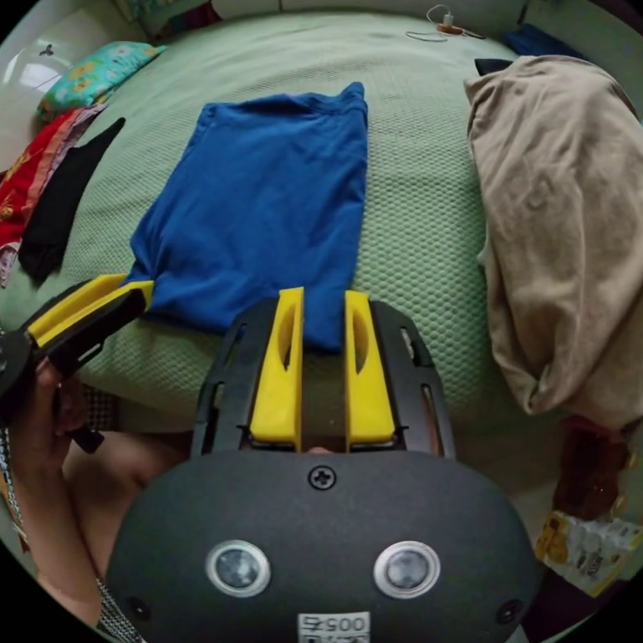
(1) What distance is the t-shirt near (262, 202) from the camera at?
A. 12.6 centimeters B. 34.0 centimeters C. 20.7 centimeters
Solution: C
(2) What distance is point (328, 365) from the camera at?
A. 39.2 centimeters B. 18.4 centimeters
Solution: B
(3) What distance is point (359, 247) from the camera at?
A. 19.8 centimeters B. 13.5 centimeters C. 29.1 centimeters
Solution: A
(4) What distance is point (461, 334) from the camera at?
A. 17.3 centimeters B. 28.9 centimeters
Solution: A
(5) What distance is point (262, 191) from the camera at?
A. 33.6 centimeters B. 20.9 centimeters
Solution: B
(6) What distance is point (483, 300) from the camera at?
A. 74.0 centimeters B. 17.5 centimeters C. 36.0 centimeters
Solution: B
